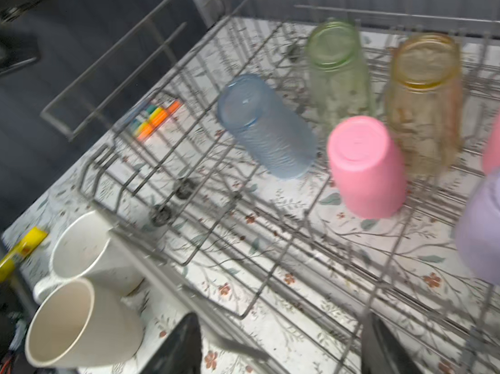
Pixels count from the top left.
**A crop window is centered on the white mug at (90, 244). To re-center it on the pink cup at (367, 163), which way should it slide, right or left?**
right

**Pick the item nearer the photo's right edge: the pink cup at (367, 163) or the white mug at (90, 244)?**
the pink cup

